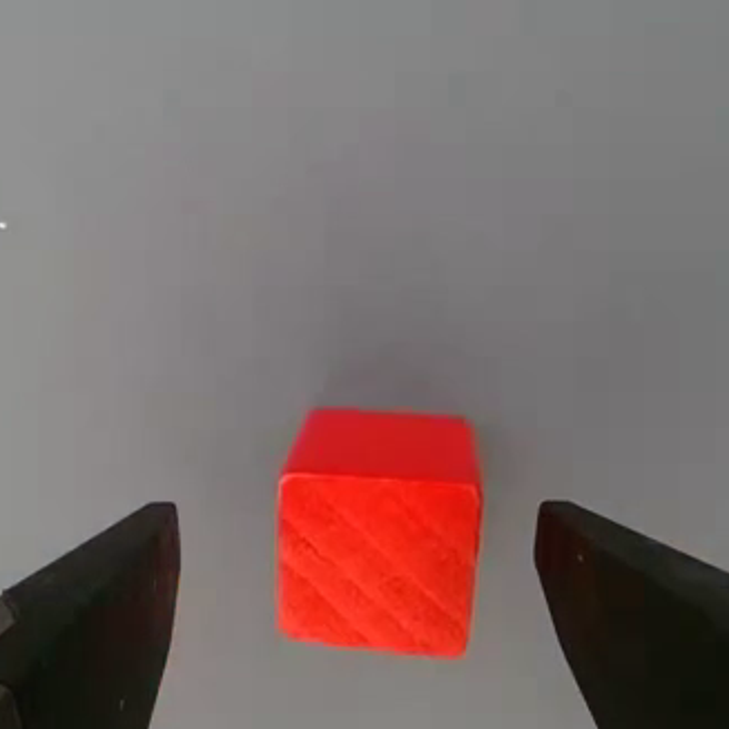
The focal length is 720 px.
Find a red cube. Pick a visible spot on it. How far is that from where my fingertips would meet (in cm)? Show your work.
Where the fingertips would meet: pixel (360, 534), depth ≈ 11.0 cm
Red cube: pixel (382, 529), depth ≈ 11.4 cm
Forward = object depth − fingertip depth = 11.4 − 11.0 = 0.4 cm
Right of the fingertips ≈ 0.4 cm
Down from the fingertips ≈ 0.0 cm
Distance = √(forward² + right² + down²) = √(0.4² + 0.4² + 0.0²) = 0.6 cm
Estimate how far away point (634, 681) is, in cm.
8.0
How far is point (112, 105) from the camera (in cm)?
12.6
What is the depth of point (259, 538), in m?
0.146
